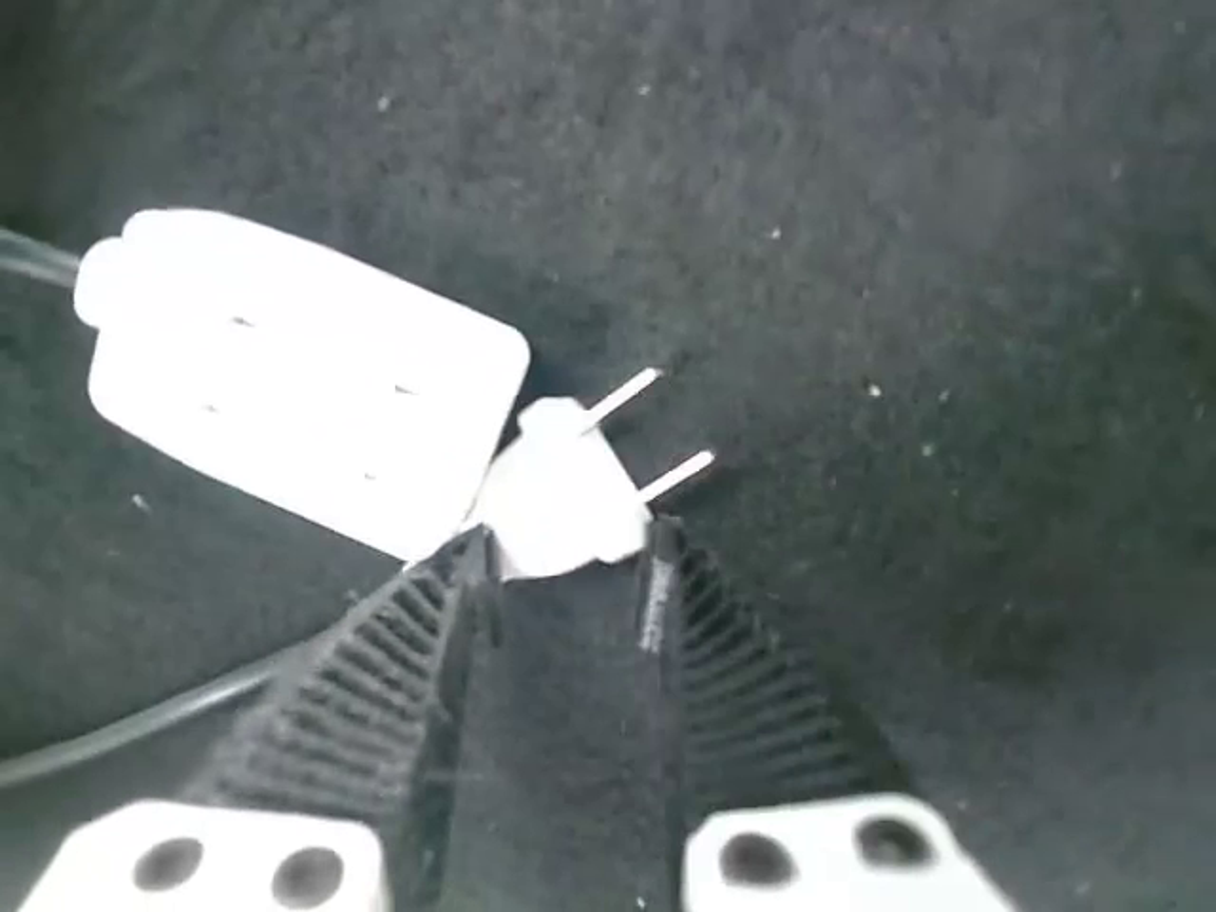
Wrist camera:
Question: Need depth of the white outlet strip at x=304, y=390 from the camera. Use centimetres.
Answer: 11.0 centimetres.

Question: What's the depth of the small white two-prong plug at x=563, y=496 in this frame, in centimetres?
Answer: 11.7 centimetres.

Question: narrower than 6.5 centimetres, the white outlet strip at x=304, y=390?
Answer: Yes.

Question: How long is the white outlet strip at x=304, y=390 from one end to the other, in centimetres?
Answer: 5.7 centimetres.

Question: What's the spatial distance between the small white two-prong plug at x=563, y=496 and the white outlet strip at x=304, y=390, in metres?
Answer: 0.036 metres.

